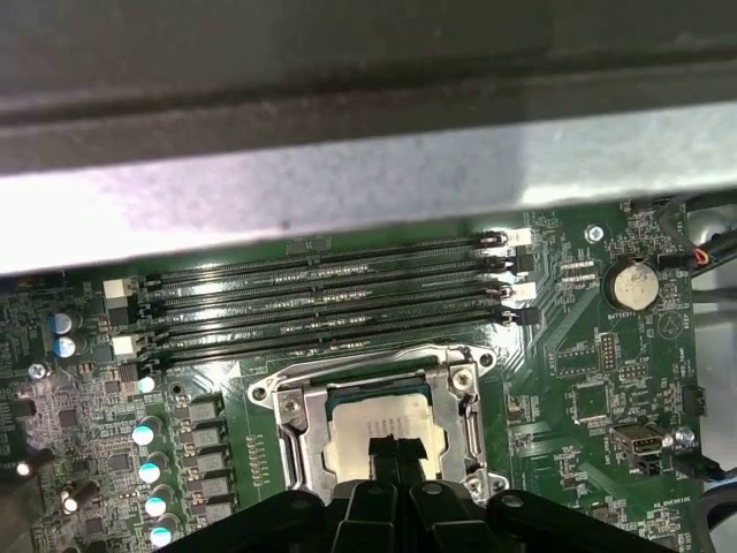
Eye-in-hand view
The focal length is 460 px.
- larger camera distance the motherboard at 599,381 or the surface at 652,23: the motherboard at 599,381
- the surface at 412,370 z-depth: 18.9 cm
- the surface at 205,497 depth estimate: 18.3 cm
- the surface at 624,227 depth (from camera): 19.6 cm
